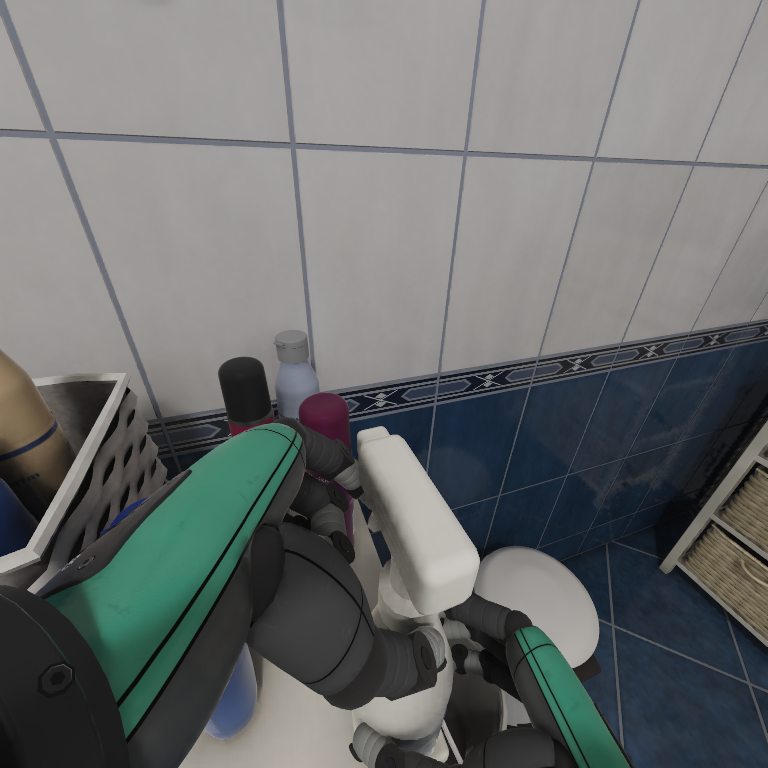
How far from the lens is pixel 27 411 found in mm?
201

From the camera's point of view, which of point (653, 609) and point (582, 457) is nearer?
point (582, 457)

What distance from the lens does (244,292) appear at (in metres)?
0.409

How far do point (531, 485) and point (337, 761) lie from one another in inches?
28.17

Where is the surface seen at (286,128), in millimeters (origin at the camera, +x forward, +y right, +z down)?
(347, -96, -252)

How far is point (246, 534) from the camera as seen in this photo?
0.085 metres

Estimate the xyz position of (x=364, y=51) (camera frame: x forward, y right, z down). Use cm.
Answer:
(33.8, -1.9, -31.9)

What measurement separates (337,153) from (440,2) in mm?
165

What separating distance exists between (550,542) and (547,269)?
855 millimetres

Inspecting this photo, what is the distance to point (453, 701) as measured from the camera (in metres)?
0.814

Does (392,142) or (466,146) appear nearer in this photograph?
(392,142)

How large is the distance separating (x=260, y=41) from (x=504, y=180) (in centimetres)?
29.9

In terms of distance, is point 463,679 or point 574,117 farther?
point 463,679

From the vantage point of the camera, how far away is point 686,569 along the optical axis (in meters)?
1.052

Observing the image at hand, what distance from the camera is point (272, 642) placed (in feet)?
0.276

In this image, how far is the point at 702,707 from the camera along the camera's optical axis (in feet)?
2.742

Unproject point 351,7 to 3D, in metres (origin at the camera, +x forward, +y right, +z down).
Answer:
(0.319, -0.029, -0.342)

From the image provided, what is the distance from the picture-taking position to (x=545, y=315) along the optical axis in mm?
586

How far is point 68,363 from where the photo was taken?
385 mm

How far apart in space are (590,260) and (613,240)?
45 mm

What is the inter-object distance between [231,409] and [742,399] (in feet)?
4.414

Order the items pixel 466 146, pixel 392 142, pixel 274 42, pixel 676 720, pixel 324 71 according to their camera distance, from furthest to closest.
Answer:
1. pixel 676 720
2. pixel 466 146
3. pixel 392 142
4. pixel 324 71
5. pixel 274 42

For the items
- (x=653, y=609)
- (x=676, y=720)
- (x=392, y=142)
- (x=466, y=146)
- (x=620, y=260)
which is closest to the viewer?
(x=392, y=142)
